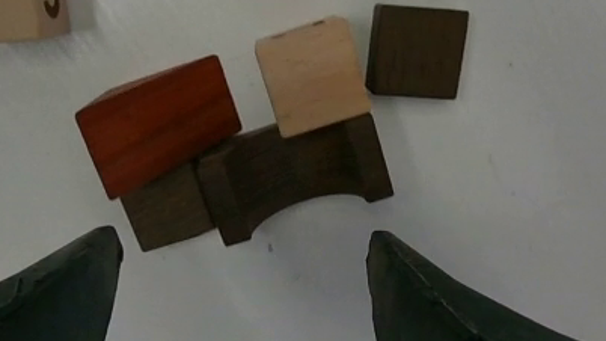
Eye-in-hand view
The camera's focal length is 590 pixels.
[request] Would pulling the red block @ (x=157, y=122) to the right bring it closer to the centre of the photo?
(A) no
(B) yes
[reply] B
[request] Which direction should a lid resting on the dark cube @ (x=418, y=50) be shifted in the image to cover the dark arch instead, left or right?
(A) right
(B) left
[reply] B
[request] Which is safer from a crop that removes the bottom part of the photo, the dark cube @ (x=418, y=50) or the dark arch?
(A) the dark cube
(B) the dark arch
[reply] A
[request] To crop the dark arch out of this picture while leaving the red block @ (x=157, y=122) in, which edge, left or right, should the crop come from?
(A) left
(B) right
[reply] B
